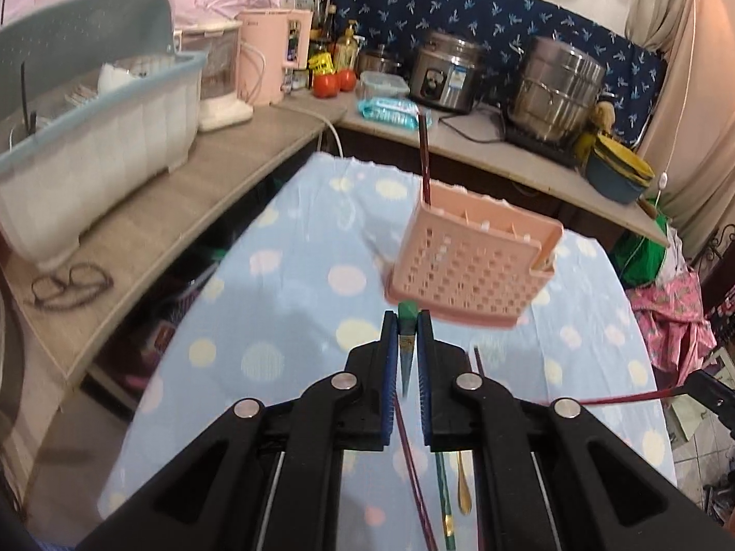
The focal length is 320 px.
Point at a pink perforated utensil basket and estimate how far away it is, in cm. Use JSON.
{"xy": [476, 258], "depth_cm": 33.7}
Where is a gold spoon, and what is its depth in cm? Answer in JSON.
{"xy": [465, 502], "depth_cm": 22.2}
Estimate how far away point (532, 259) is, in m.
0.334
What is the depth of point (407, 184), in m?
0.623
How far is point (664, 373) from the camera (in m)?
0.728
